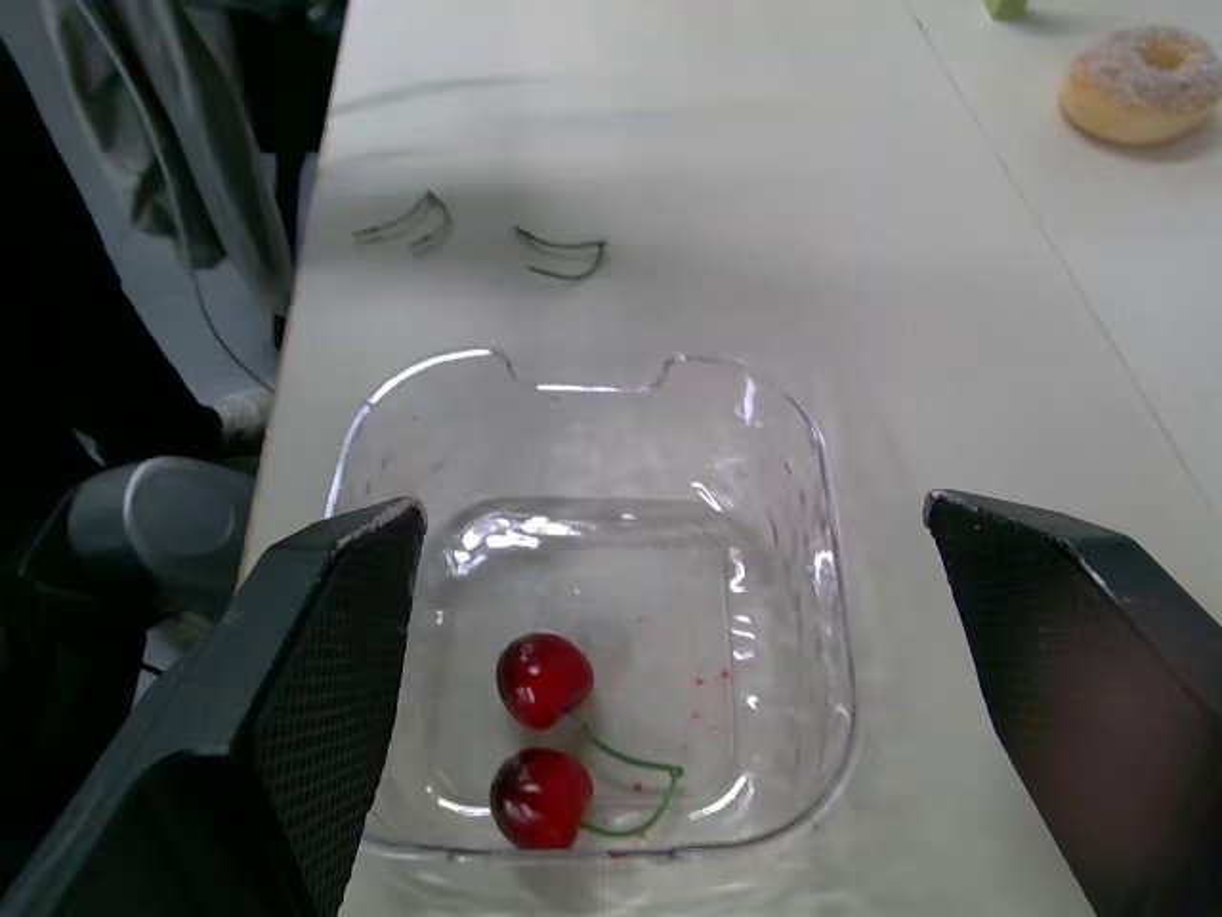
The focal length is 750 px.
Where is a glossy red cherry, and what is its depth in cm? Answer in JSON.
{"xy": [545, 677], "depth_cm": 23.8}
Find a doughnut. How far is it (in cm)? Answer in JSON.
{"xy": [1142, 86], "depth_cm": 40.9}
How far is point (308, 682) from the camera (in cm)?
6.4
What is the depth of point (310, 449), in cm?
31.7
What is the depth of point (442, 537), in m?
0.292
